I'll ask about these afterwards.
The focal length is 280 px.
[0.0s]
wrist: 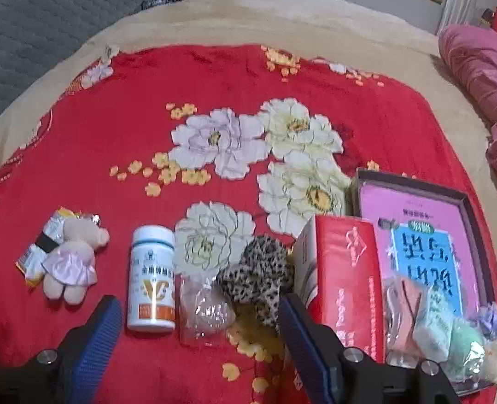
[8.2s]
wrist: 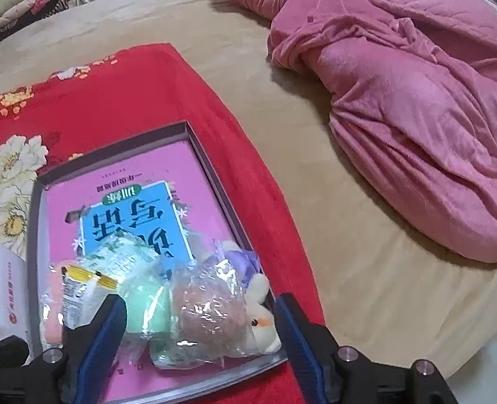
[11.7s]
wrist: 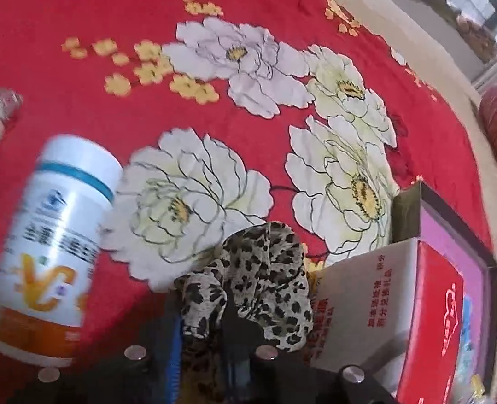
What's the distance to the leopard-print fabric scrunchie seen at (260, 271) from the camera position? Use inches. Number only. 5.2
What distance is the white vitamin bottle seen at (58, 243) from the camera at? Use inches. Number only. 3.8
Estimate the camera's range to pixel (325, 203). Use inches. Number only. 8.4
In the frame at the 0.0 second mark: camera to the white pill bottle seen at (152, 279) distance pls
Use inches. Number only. 10.1
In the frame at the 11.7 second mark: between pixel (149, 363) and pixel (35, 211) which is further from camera pixel (35, 211)
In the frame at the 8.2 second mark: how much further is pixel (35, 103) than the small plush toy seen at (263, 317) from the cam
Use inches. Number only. 10.4
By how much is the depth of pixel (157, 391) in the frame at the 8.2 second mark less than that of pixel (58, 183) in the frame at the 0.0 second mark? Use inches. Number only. 7.0
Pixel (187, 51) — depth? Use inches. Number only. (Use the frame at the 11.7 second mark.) 9.6
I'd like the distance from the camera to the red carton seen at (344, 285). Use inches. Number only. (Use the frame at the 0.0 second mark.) 8.8
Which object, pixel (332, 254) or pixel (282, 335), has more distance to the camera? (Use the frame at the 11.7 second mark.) pixel (332, 254)
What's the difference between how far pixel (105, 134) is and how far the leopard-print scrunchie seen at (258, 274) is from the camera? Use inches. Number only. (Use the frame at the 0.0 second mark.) 7.3
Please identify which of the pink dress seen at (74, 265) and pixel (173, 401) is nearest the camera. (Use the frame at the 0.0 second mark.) pixel (173, 401)
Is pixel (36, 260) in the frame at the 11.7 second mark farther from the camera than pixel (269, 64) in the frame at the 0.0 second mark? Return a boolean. False
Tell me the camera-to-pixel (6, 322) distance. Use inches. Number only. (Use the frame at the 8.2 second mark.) 6.2
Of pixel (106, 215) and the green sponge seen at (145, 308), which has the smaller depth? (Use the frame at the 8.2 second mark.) green sponge seen at (145, 308)
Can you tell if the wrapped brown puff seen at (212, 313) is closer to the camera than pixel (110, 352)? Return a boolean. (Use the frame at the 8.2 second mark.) False
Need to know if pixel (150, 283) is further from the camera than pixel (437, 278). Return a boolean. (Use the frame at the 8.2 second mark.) False
